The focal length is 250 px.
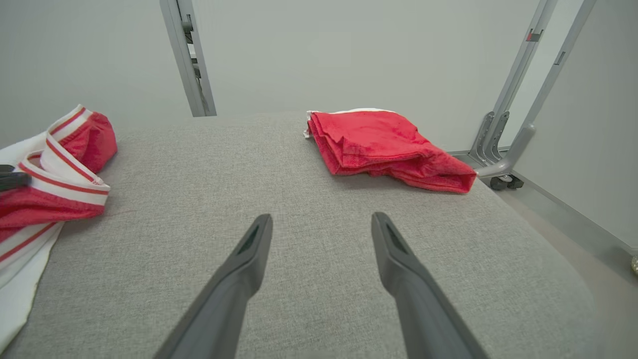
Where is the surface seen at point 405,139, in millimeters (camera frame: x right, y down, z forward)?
(114, -50, 314)

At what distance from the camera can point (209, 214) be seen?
221 mm

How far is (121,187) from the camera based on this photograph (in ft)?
0.79

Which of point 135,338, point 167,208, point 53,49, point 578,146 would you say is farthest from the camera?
point 578,146

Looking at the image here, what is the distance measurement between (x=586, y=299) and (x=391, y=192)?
0.18 m

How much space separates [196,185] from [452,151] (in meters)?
0.90

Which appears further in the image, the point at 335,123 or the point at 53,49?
the point at 53,49

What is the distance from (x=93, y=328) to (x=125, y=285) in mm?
30

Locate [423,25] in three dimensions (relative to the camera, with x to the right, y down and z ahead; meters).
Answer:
(0.255, -0.368, 0.575)

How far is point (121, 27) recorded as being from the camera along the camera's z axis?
1.404 ft

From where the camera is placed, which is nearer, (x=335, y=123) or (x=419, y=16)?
(x=335, y=123)

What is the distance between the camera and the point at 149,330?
0.490 ft

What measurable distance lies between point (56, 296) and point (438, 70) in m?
0.81

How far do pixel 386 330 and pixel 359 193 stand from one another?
0.13 meters

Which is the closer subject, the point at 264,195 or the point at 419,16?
the point at 264,195

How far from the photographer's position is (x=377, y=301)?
0.573 feet

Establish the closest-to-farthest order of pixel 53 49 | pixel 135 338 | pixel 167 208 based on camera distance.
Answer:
pixel 135 338 < pixel 167 208 < pixel 53 49

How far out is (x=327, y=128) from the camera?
28.4cm

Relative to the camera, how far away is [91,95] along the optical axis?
47.2cm

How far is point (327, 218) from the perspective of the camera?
0.23m

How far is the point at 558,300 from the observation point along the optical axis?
0.19 meters

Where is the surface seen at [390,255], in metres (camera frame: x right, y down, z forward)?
(0.025, 0.026, 0.083)

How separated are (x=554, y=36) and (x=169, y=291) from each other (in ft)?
3.41
